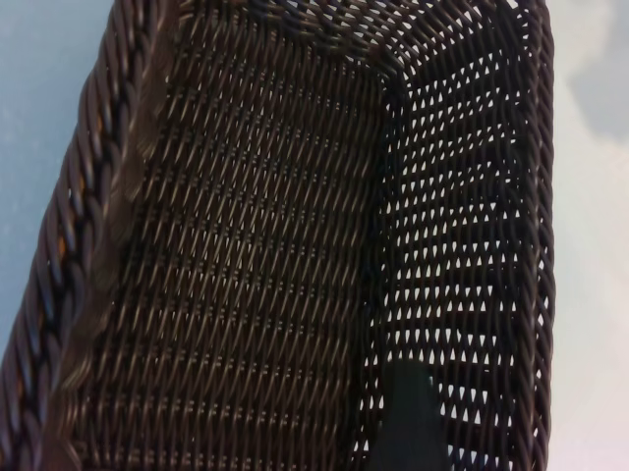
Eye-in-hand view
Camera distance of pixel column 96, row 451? 20.9 centimetres.
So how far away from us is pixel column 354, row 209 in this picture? 29.1 centimetres.
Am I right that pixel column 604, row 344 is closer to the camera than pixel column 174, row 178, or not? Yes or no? No.
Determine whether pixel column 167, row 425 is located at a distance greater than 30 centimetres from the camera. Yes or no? No.
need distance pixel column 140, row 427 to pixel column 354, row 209 15.4 centimetres.
